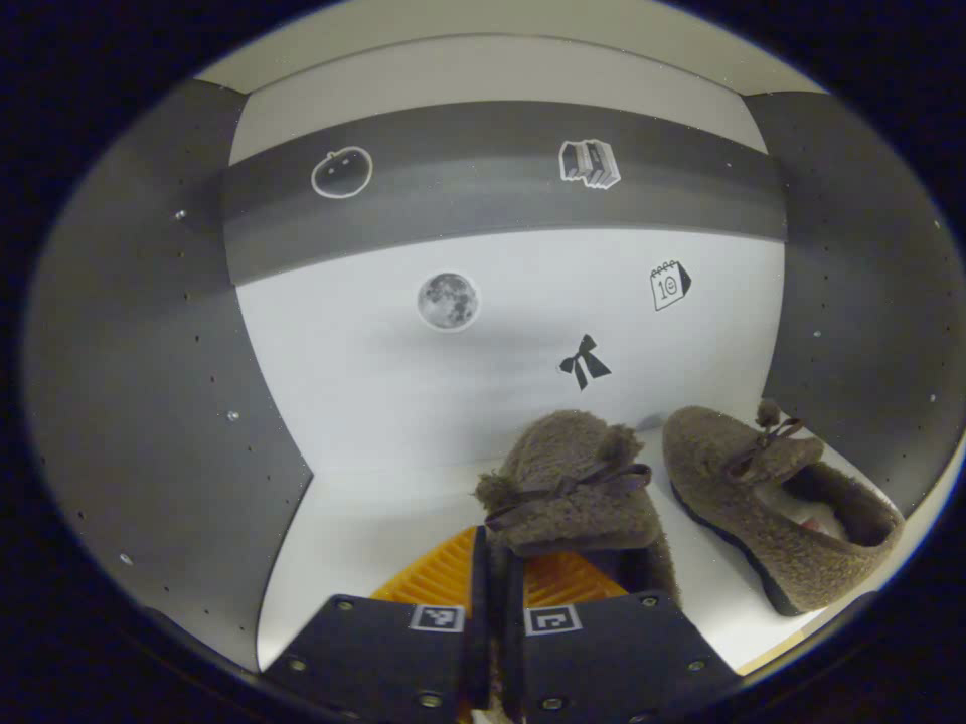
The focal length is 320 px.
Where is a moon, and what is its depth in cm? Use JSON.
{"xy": [448, 301], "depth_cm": 21.9}
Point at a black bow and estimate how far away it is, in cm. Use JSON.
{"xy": [589, 360], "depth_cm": 24.9}
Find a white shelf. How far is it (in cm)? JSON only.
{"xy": [360, 523], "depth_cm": 21.3}
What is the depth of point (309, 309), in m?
0.211
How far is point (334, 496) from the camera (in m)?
0.245
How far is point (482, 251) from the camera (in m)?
0.206
